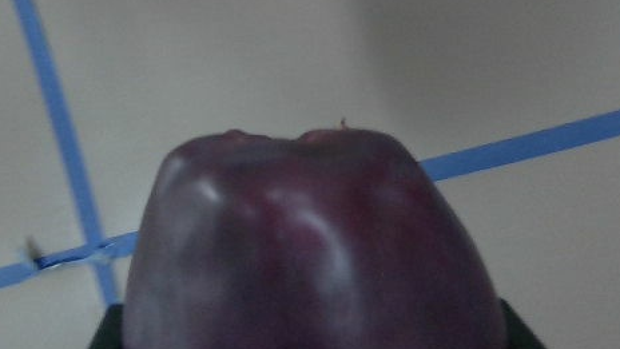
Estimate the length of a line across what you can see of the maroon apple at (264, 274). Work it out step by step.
True size ≈ 9.2 cm
Edge pixels: (130, 274), (485, 274)
Apparent size = 485 - 130 = 355 px
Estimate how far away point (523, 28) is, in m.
0.24
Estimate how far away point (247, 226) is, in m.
0.13
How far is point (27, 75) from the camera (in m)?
0.28
